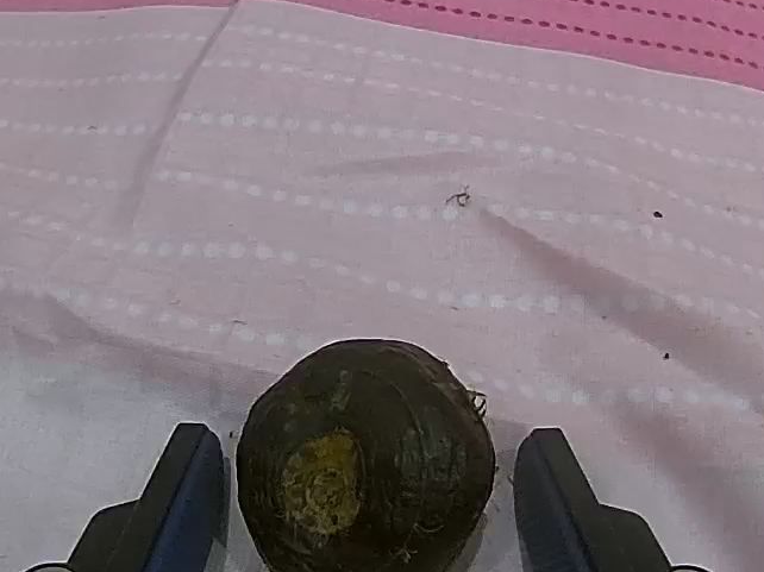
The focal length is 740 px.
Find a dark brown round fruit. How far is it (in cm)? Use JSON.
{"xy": [365, 485], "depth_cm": 9.5}
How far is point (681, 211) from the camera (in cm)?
16.0
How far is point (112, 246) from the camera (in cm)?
14.9
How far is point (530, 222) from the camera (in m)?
0.156
